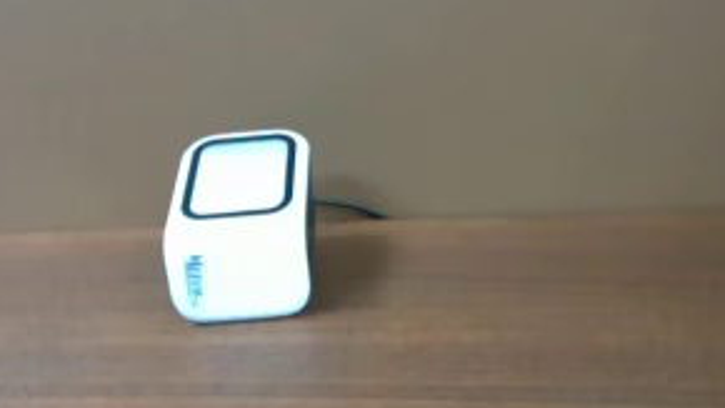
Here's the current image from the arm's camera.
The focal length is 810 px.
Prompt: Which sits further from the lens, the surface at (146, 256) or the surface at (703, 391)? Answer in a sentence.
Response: The surface at (146, 256) lies farther out.

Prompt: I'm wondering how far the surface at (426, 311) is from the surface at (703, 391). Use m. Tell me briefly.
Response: approx 0.175 m

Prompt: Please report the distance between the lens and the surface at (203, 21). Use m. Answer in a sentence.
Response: I'd say 0.607 m.

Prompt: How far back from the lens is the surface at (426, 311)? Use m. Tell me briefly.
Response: Roughly 0.509 m.

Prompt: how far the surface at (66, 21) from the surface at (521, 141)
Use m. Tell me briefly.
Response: Approximately 0.350 m.

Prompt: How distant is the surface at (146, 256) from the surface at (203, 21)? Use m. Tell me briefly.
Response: 0.182 m

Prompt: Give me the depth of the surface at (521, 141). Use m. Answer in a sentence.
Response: That's 0.604 m.

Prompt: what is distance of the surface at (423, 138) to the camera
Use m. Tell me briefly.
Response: Roughly 0.616 m.

